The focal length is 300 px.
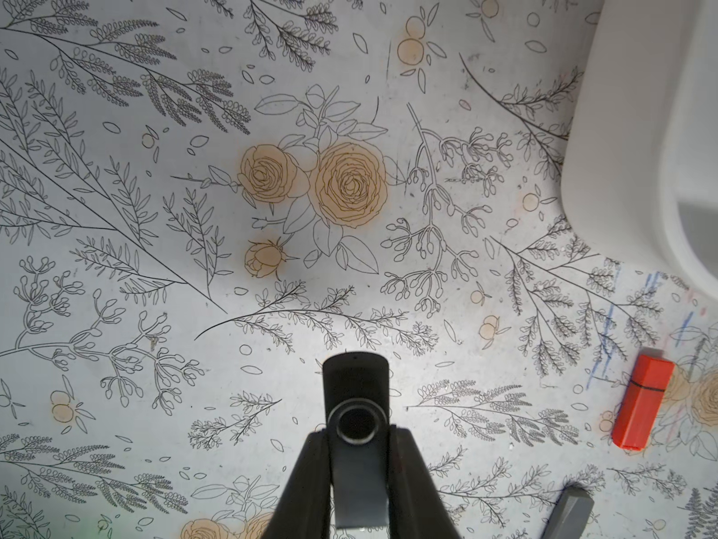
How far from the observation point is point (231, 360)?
0.16m

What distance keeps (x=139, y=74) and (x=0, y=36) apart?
0.06 m

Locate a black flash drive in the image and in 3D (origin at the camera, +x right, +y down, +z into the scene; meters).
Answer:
(353,387), at (-0.002, 0.032, 0.088)

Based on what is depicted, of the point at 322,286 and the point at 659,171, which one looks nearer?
the point at 659,171

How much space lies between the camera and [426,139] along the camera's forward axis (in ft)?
0.50

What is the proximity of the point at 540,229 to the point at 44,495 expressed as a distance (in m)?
0.31

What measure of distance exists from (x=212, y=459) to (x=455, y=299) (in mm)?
162

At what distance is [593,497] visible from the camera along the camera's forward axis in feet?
0.66

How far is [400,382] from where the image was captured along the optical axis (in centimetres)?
17.3

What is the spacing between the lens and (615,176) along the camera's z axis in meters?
0.12

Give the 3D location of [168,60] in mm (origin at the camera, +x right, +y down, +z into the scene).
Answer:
(-87, -89, 134)

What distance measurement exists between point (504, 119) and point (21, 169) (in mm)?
232

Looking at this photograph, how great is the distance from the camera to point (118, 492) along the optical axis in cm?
16.8

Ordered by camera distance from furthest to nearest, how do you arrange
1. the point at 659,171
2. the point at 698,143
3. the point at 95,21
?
the point at 698,143 > the point at 95,21 > the point at 659,171

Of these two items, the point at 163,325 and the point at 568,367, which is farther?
the point at 568,367

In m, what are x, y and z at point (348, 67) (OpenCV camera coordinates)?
(-0.005, -0.089, 0.142)

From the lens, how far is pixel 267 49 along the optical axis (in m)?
0.14

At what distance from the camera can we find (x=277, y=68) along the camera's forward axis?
0.14 m
